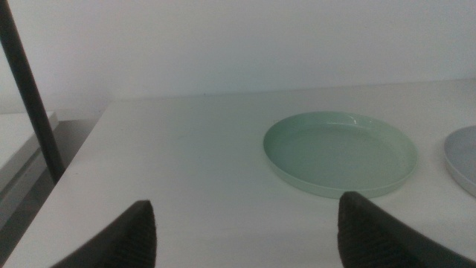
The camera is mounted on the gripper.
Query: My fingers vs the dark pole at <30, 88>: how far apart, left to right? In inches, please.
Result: 9.0 to the left
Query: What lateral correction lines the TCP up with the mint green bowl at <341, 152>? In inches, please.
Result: 5.1 to the right
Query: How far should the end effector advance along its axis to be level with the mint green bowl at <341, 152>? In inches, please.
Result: 11.6
